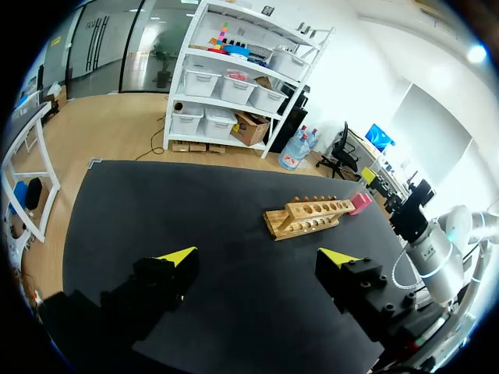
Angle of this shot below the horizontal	41 deg
